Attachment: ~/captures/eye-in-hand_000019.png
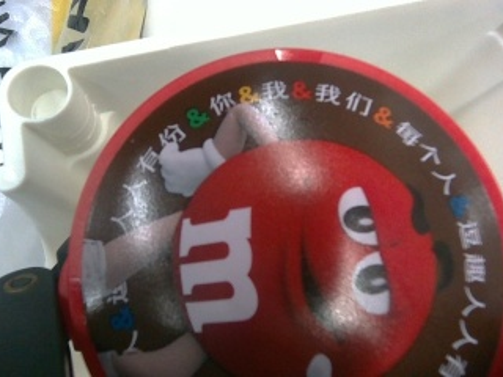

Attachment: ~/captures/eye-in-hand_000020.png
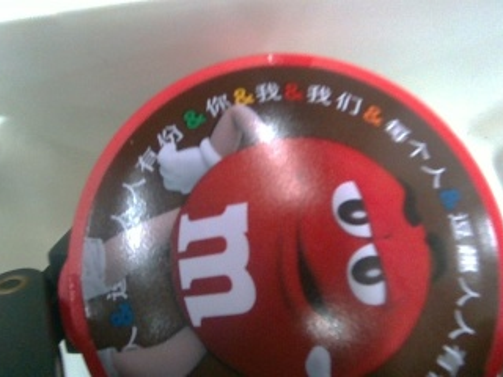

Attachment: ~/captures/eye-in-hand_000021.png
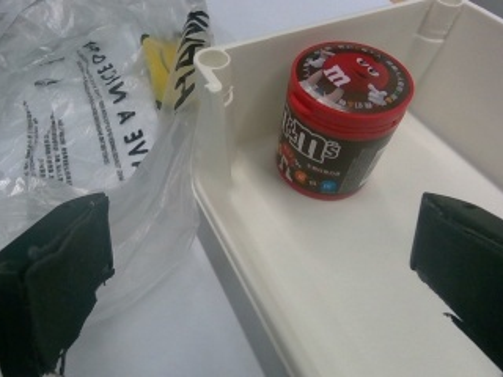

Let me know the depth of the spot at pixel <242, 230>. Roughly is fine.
21 centimetres
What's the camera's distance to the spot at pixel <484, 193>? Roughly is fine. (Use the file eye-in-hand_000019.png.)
7 centimetres
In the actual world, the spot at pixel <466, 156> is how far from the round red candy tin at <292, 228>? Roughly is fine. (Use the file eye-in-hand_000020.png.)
3 centimetres
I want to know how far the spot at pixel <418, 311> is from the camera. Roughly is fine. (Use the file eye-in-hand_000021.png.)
19 centimetres
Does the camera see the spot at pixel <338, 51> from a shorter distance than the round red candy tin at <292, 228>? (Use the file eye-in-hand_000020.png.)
No
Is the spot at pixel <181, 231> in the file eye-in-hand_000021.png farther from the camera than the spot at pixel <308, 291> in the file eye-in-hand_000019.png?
Yes
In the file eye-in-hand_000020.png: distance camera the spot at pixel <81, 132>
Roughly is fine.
8 centimetres
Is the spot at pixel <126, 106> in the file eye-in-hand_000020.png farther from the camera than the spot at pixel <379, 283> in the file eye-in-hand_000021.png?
No
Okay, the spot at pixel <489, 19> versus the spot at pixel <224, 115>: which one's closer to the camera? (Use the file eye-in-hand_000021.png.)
The spot at pixel <224, 115>
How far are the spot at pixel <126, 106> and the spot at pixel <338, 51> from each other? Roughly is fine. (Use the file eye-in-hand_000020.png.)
5 centimetres
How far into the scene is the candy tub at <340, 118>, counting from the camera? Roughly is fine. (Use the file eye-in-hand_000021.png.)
17 centimetres
